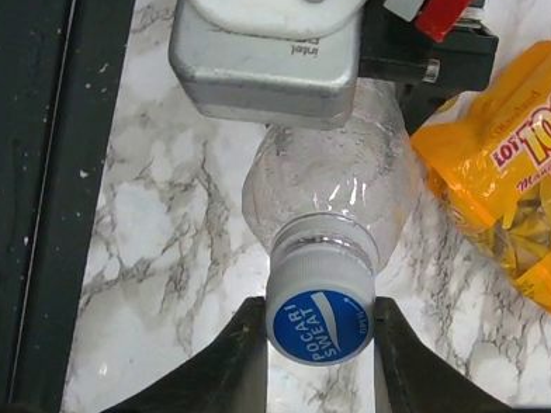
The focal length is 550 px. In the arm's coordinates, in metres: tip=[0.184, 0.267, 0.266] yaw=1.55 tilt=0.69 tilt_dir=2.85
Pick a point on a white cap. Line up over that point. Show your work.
White cap: at (319, 297)
Spot straight below the gripper: (324, 310)
Gap right in the picture: about -0.003 m
Gap up in the picture: about 0.009 m
Picture right, in the arm's axes = (cos(yaw), sin(yaw)) = (cos(1.55), sin(1.55)) = (0.021, 1.000)
Picture up, in the arm's axes = (-sin(yaw), cos(yaw)) = (-1.000, 0.021)
Move = gap right * picture right + gap up * picture up = -0.003 * (0.021, 1.000) + 0.009 * (-1.000, 0.021) = (-0.009, -0.003) m
Target = tip + move = (0.184, 0.267) + (-0.009, -0.003) = (0.175, 0.264) m
Distance to move = sqrt((-0.009)^2 + (-0.003)^2) = 0.009 m
Lined up to begin with (within 0.02 m)? 0.009 < 0.02, so yes
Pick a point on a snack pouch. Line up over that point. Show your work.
Snack pouch: at (547, 174)
Spot straight below the gripper: (324, 310)
Gap right in the picture: about 0.181 m
Gap up in the picture: about 0.014 m
Picture right, in the arm's axes = (cos(yaw), sin(yaw)) = (cos(1.55), sin(1.55)) = (0.021, 1.000)
Picture up, in the arm's axes = (-sin(yaw), cos(yaw)) = (-1.000, 0.021)
Move = gap right * picture right + gap up * picture up = 0.181 * (0.021, 1.000) + 0.014 * (-1.000, 0.021) = (-0.010, 0.181) m
Target = tip + move = (0.184, 0.267) + (-0.010, 0.181) = (0.174, 0.448) m
Distance to move = sqrt((-0.010)^2 + 0.181^2) = 0.181 m
Lined up to begin with (within 0.02 m)? 0.181 >= 0.02, so no
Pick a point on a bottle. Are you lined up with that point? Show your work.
Bottle: at (329, 195)
Spot straight below the gripper: (324, 310)
Gap right in the picture: about 0.008 m
Gap up in the picture: about 0.026 m
Picture right, in the arm's axes = (cos(yaw), sin(yaw)) = (cos(1.55), sin(1.55)) = (0.021, 1.000)
Picture up, in the arm's axes = (-sin(yaw), cos(yaw)) = (-1.000, 0.021)
Move = gap right * picture right + gap up * picture up = 0.008 * (0.021, 1.000) + 0.026 * (-1.000, 0.021) = (-0.026, 0.009) m
Target = tip + move = (0.184, 0.267) + (-0.026, 0.009) = (0.158, 0.276) m
Distance to move = sqrt((-0.026)^2 + 0.009^2) = 0.028 m
Lined up (within 0.02 m)? 0.028 >= 0.02, so no
